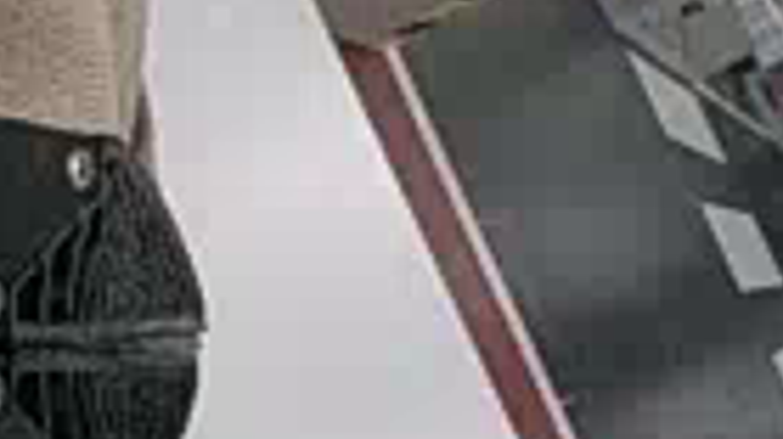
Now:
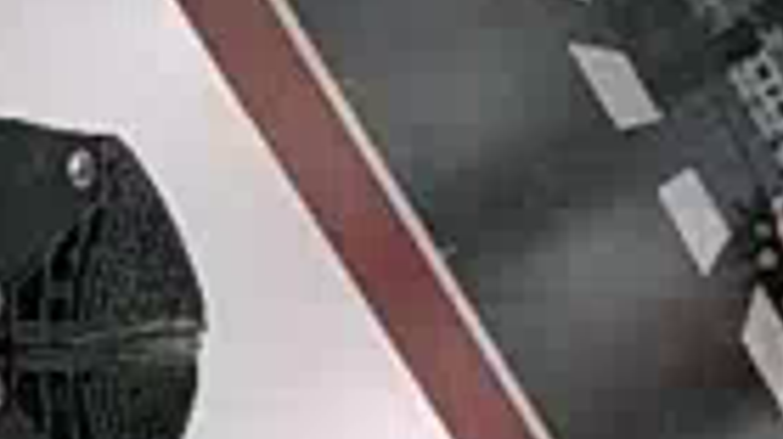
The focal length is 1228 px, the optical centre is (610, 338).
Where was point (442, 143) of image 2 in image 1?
[573, 292]
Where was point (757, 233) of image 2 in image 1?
out of view
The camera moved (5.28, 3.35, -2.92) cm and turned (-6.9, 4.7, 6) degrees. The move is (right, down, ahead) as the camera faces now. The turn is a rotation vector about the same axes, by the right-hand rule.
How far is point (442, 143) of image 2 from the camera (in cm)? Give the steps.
Match in image 1: (573, 292)
Lens distortion: small
With the camera's turn undone = (573, 292) rotated by (6.9, -4.7, -6) degrees = (458, 152)
Shift in x = 458 - 442 = 16 px
Pixels from centre = 458 - 610 = -152 px
Depth = (focal length × move right - pixels from centre × move ahead) / shift = (1228 × 5.28 - (-152) × (-2.92)) / 16 = (6483.84 - 443.84) / 16 = 6040 / 16 = 377.5 cm
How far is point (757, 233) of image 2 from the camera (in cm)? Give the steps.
Match in image 1: out of view, so can't triangulate
Depth ≈ 998.9 cm
